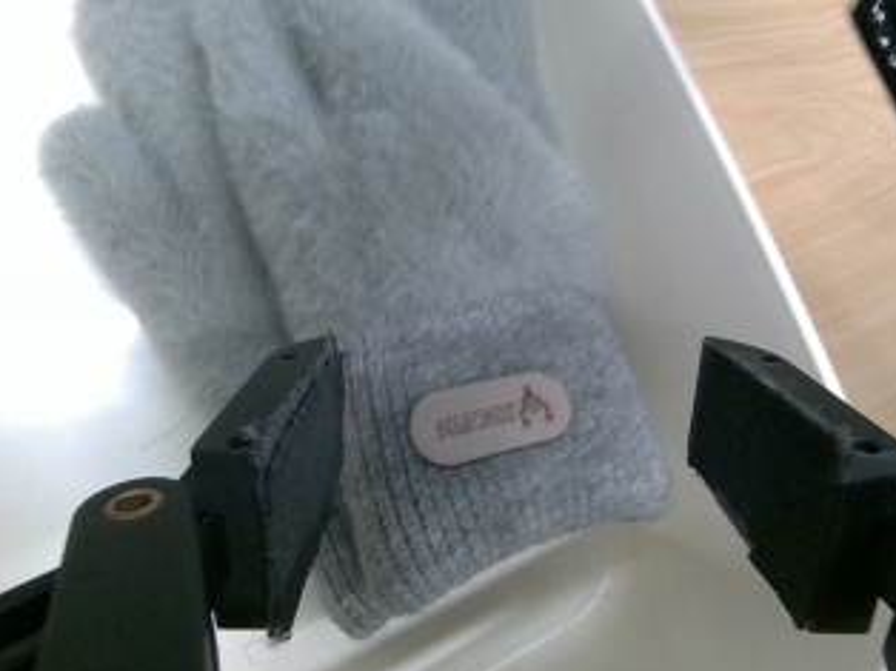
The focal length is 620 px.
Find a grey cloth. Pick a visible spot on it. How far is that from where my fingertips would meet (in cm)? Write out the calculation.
Where the fingertips would meet: pixel (518, 383), depth ≈ 11.4 cm
Grey cloth: pixel (312, 175), depth ≈ 14.7 cm
Forward = object depth - fingertip depth = 14.7 - 11.4 = 3.3 cm
Right of the fingertips ≈ -4.6 cm
Down from the fingertips ≈ -4.7 cm
Distance = sqrt(forward^2 + right^2 + down^2) = sqrt(3.3^2 + (-4.6)^2 + (-4.7)^2) = 7.4 cm
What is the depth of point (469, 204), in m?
0.154
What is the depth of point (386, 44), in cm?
16.2
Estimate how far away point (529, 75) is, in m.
0.180
